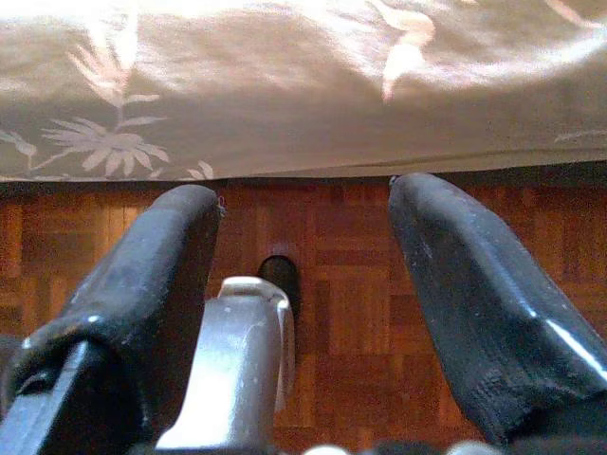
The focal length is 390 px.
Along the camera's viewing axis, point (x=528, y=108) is 11 inches out.
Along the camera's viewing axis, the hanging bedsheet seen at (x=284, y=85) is 10 inches out.
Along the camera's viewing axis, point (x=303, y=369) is 27 inches out.
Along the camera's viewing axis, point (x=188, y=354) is 3 inches out.
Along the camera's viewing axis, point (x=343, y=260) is 26 inches out.
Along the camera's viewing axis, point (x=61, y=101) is 11 inches out.
